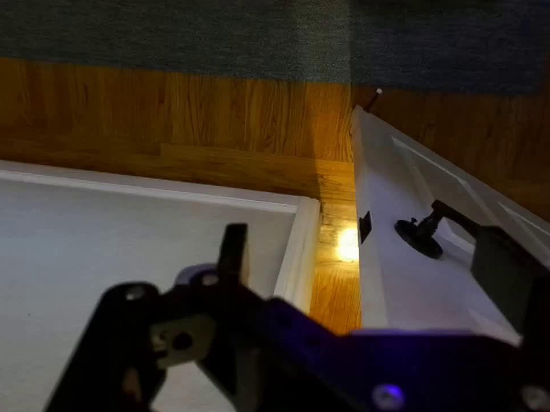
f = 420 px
[request] Is it the case that the surface at (323, 356) lies farther from the camera than the lever handle near (423, 233)?
A: Yes B: No
[reply] B
[request] In the actual world, the lever handle near (423, 233) is how far from the surface at (61, 190)?
A: 129 centimeters B: 300 centimeters C: 197 centimeters
[reply] A
[request] How far from the camera would you say the surface at (411, 319) is?
A: 23 centimeters B: 34 centimeters
[reply] B
[request] Where along the depth axis is the surface at (68, 122), counting from the camera?
A: 162 centimeters B: 41 centimeters C: 20 centimeters D: 81 centimeters
[reply] A
